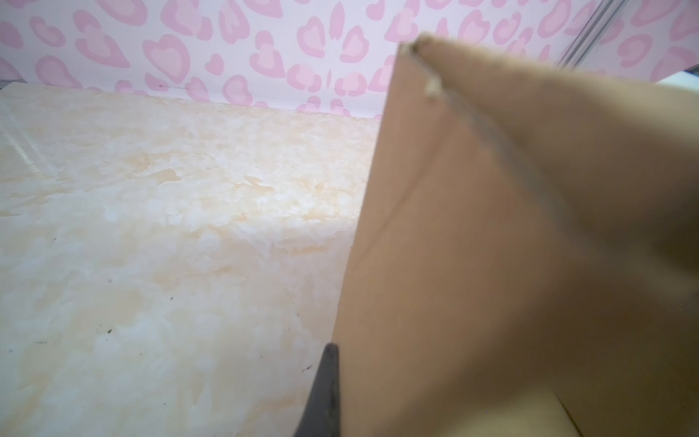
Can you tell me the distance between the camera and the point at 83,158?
32.5 cm

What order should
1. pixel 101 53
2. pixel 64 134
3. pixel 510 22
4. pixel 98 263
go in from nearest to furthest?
pixel 98 263, pixel 64 134, pixel 101 53, pixel 510 22

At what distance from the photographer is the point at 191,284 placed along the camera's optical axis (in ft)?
0.810

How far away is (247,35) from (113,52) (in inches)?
9.17

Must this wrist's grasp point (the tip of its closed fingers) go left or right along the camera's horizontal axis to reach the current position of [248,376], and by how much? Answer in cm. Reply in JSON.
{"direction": "left", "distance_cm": 7.7}

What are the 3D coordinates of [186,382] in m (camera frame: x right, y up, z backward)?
(-0.123, -0.123, -0.196)

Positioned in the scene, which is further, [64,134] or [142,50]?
[142,50]

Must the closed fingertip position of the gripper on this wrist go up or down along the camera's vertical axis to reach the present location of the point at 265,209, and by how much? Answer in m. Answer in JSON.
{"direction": "up", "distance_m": 0.062}

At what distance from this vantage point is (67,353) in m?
0.192

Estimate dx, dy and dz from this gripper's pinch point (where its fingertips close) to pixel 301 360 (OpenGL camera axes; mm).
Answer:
(-34, -70, -129)

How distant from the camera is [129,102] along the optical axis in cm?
42.9

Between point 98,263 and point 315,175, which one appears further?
point 315,175

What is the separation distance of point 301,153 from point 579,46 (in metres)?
0.726

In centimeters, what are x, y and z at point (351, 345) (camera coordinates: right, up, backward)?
(0.4, -4.4, -9.0)

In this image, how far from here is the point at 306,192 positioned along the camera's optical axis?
37.0 centimetres

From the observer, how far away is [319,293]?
26.8 centimetres

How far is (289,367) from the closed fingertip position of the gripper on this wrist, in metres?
0.149

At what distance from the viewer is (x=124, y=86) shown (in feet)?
1.532

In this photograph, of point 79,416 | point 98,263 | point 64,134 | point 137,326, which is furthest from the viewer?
point 64,134

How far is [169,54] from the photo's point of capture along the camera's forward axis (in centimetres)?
44.9

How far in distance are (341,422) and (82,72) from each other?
66.7 cm

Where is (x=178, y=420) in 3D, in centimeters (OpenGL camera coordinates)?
(-12.0, -14.0, -18.1)

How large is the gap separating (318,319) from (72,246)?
259 millimetres

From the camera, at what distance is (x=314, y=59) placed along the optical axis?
1.660 feet

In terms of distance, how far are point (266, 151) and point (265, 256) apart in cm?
20.0

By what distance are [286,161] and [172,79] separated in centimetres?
29.6

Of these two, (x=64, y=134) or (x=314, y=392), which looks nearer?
(x=314, y=392)
